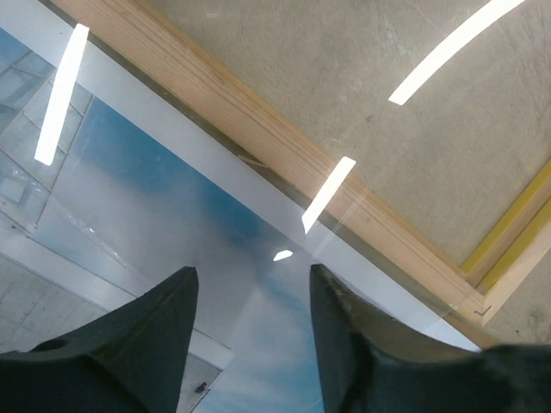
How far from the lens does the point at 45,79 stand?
0.129m

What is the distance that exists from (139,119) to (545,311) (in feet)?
0.865

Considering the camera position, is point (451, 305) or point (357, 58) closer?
point (357, 58)

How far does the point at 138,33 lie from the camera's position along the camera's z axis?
4.78 inches

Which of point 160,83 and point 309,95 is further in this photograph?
point 309,95

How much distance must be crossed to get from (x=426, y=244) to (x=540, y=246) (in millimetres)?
57

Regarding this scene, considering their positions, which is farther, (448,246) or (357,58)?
(448,246)

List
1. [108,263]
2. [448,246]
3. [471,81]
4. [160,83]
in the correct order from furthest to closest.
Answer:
[448,246] > [471,81] > [108,263] > [160,83]

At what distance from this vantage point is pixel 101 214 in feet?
0.483

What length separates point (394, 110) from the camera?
6.76 inches

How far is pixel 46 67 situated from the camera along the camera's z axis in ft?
0.421

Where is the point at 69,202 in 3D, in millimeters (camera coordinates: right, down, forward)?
(-81, -2, 143)

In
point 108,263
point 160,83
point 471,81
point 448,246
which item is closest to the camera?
point 160,83

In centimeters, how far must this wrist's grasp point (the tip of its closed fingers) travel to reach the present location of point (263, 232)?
2.4

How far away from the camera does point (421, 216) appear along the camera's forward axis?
0.626 ft

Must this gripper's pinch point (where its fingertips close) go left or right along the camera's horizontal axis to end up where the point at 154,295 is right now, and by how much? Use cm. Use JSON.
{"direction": "left", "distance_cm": 2.6}

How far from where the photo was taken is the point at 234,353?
18.0 cm

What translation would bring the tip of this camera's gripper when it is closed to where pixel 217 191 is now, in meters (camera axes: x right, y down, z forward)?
(-0.016, -0.033, 0.009)

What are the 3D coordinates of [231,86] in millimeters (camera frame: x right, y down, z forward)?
(-17, -45, 139)

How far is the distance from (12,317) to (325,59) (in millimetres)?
168

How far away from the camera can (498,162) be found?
0.194 meters

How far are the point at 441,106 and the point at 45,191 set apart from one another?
17.6 centimetres

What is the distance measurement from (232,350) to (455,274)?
4.98 inches

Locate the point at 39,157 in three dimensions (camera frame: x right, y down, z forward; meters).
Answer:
(-0.088, -0.018, 0.136)

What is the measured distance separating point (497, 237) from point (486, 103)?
7.2 cm

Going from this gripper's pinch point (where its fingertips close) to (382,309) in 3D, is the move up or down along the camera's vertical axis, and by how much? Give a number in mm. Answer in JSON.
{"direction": "down", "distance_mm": 28}

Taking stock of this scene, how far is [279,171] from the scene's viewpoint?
0.161 metres
